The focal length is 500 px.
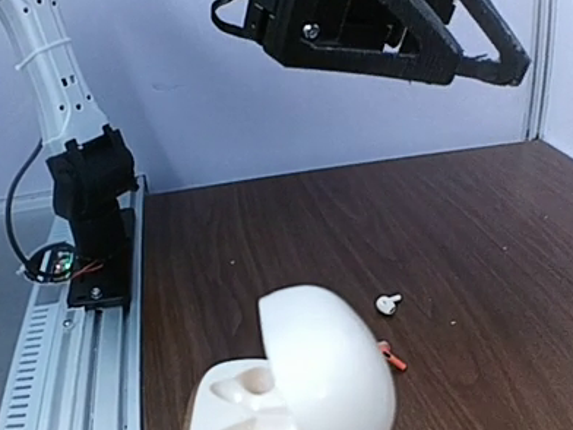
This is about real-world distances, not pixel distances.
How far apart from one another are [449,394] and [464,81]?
588 mm

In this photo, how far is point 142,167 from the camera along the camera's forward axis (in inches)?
28.60

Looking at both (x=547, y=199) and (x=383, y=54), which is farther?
(x=547, y=199)

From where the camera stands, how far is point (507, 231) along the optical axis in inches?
22.52

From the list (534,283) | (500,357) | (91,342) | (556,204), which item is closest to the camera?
(500,357)

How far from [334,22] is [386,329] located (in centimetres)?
31.4

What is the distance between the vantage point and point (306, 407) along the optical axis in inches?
2.41

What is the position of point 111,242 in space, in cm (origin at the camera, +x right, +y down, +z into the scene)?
(-19.6, 3.1, 53.5)

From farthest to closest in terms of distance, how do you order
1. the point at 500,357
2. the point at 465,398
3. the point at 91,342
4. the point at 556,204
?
the point at 556,204 > the point at 91,342 > the point at 500,357 > the point at 465,398

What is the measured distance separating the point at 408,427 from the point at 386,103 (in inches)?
21.80

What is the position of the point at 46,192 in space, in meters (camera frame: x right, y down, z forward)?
(-0.368, -0.035, 0.700)

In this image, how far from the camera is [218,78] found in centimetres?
69.4

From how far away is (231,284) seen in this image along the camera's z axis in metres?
0.511

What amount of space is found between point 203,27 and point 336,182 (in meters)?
0.289

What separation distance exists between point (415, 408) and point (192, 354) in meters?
0.198

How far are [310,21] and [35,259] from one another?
1.635 feet

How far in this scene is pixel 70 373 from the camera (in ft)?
1.303

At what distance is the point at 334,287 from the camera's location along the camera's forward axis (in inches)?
19.67

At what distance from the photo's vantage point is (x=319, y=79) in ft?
2.404

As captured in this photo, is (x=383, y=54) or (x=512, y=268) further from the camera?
(x=512, y=268)

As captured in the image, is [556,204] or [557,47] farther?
[557,47]

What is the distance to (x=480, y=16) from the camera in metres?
0.202

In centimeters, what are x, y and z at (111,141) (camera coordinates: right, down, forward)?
(-18.1, -7.7, 49.2)
